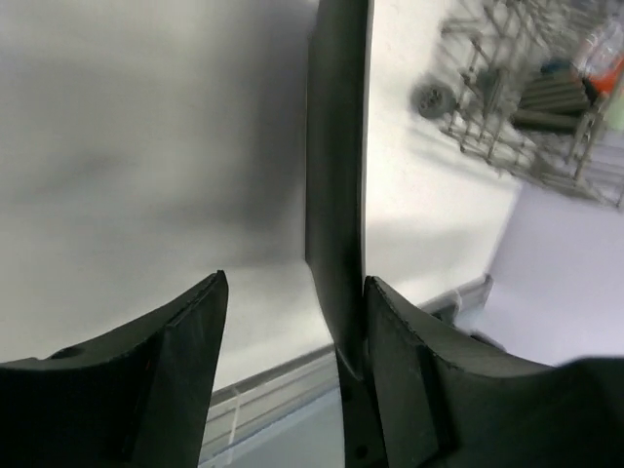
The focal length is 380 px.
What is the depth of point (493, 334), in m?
0.877
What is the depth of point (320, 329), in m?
0.426
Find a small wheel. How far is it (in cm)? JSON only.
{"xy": [434, 101], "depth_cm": 35.9}
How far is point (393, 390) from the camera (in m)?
0.100
